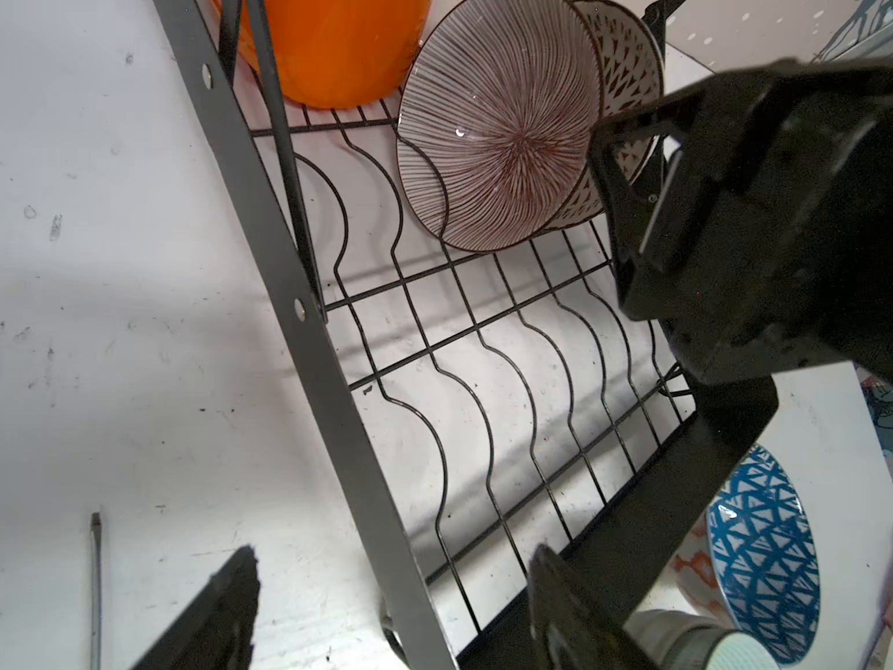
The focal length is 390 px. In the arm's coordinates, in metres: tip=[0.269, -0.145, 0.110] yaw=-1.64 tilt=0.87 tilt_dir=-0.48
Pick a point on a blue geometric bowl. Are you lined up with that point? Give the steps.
Blue geometric bowl: at (758, 529)
Going straight down, the gripper lands at: (294, 521)
Offset right in the image ≈ 0.324 m
Offset up in the image ≈ -0.019 m
Image right, in the arm's axes = (cos(yaw), sin(yaw)) = (cos(-1.64), sin(-1.64)) = (-0.069, -0.998)
Image up, in the arm's axes = (-sin(yaw), cos(yaw)) = (0.998, -0.069)
Move = offset right · image right + offset up · image up = 0.324 · (-0.069, -0.998) + (-0.019) · (0.998, -0.069) = (-0.041, -0.322) m
Goal = tip + move = (0.269, -0.145) + (-0.041, -0.322) = (0.228, -0.467) m
Length of the move = √((-0.041)² + (-0.322)²) = 0.325 m
Lined up (within 0.02 m)? 0.325 ≥ 0.02, so no
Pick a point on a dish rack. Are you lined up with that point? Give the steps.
Dish rack: at (511, 425)
Going straight down, the gripper lands at: (294, 521)
Offset right in the image ≈ 0.124 m
Offset up in the image ≈ 0.045 m
Image right, in the arm's axes = (cos(yaw), sin(yaw)) = (cos(-1.64), sin(-1.64)) = (-0.069, -0.998)
Image up, in the arm's axes = (-sin(yaw), cos(yaw)) = (0.998, -0.069)
Move = offset right · image right + offset up · image up = 0.124 · (-0.069, -0.998) + 0.045 · (0.998, -0.069) = (0.036, -0.127) m
Goal = tip + move = (0.269, -0.145) + (0.036, -0.127) = (0.305, -0.272) m
Length of the move = √(0.036² + (-0.127)²) = 0.132 m
Lined up (within 0.02 m)? 0.132 ≥ 0.02, so no
